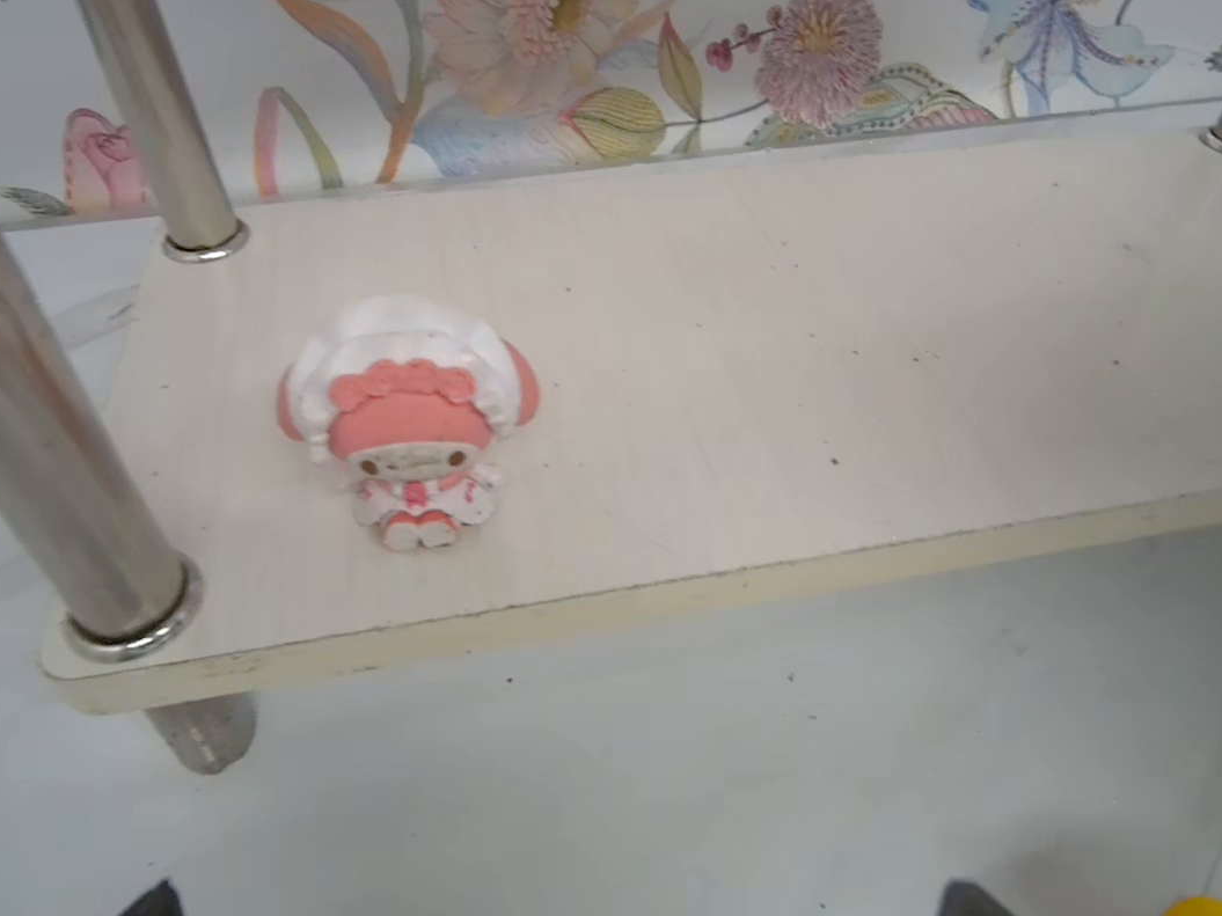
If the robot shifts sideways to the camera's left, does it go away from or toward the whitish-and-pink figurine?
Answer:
Toward.
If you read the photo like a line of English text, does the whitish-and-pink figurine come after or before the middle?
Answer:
Before.
